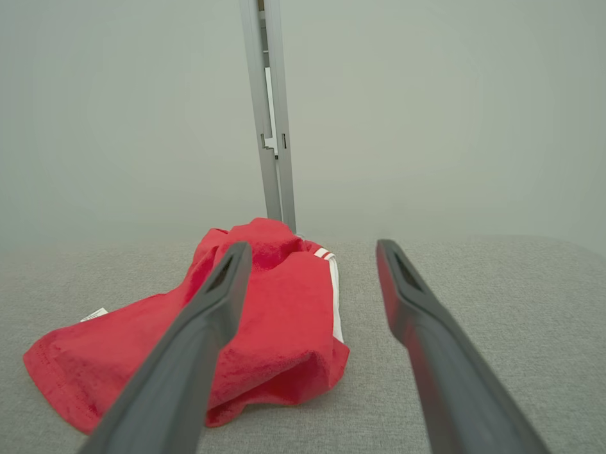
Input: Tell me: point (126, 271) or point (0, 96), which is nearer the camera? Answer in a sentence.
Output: In this photo, of point (126, 271) and point (0, 96), the one closer to the camera is point (126, 271).
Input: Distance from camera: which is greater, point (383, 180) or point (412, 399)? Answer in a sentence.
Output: Between point (412, 399) and point (383, 180), the one that lies farther from the camera is point (383, 180).
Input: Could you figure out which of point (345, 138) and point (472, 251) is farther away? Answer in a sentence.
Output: Of point (345, 138) and point (472, 251), the more distant from the viewpoint is point (345, 138).
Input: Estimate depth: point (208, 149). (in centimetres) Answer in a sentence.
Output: Point (208, 149) is at a depth of 79 cm.
